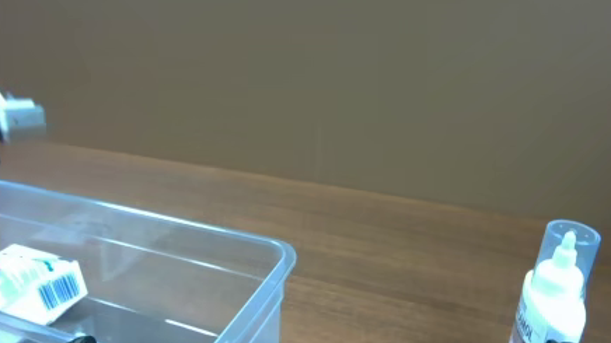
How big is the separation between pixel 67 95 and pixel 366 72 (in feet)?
1.661

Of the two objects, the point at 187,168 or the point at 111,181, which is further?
the point at 187,168

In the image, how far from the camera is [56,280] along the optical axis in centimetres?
36.5

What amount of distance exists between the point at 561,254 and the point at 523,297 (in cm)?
4.4

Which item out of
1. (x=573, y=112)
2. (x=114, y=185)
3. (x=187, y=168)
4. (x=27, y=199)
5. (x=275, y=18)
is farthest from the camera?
(x=187, y=168)

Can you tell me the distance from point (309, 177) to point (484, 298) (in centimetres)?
32.7

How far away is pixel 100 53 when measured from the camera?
72.7cm

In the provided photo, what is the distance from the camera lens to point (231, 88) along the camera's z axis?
2.198ft

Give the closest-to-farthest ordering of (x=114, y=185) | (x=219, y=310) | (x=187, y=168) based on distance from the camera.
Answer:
(x=219, y=310) < (x=114, y=185) < (x=187, y=168)

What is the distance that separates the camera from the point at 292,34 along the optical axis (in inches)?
24.02

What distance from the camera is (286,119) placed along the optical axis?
0.657 metres

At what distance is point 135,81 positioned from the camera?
28.48 inches

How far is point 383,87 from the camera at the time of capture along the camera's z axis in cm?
59.2

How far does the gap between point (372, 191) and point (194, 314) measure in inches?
13.71

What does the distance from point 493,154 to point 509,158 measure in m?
0.020

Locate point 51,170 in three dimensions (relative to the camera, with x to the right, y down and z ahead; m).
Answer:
(-0.380, -0.001, 0.704)

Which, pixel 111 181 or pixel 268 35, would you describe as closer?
pixel 268 35

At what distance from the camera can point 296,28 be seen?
605 millimetres

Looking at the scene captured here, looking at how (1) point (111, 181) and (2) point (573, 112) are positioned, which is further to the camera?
(1) point (111, 181)

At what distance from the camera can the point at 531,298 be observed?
0.268 meters

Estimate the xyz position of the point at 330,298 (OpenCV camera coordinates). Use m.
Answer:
(0.023, 0.118, 0.416)

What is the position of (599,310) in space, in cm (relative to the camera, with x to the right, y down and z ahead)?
(27.7, 13.0, 40.3)

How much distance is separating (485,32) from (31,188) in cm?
49.2
